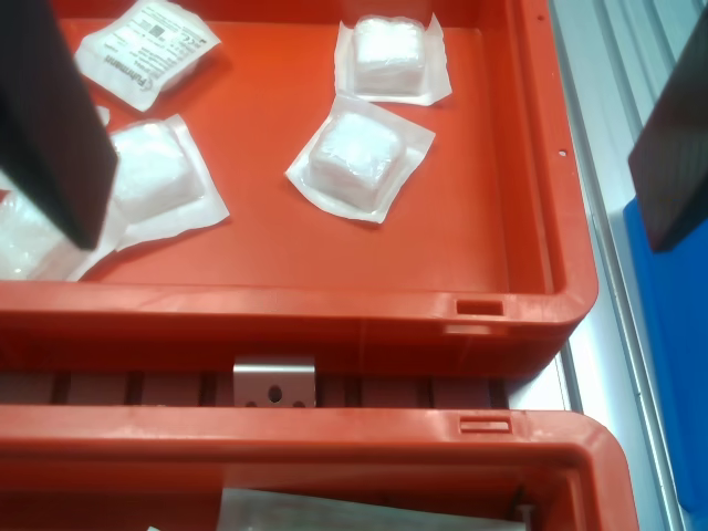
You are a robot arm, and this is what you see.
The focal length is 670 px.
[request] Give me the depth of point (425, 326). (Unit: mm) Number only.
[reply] 314
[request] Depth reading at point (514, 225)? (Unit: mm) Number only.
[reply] 399
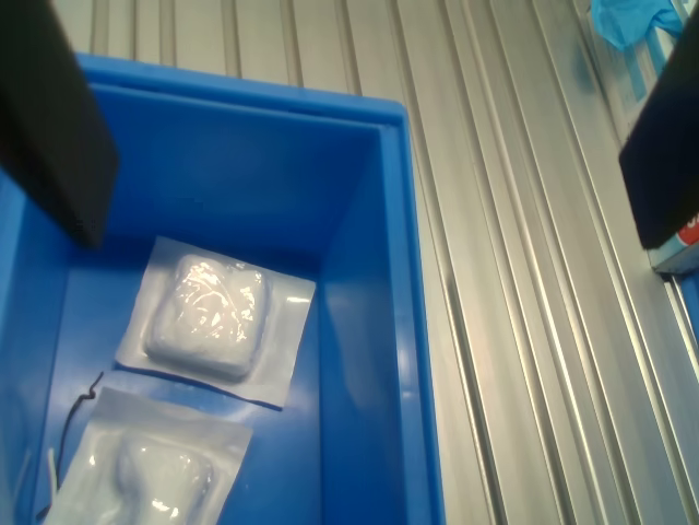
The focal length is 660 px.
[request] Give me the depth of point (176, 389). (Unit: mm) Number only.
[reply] 327
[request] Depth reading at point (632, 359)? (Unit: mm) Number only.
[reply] 418
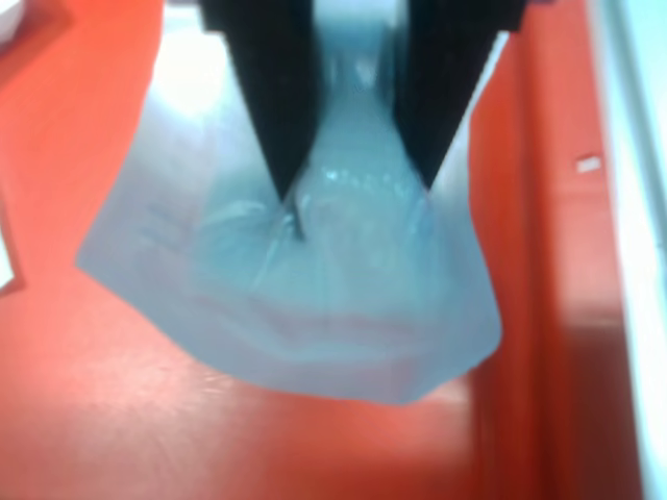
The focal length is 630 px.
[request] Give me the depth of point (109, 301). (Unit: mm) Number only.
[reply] 229
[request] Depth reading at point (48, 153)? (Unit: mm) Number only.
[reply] 261
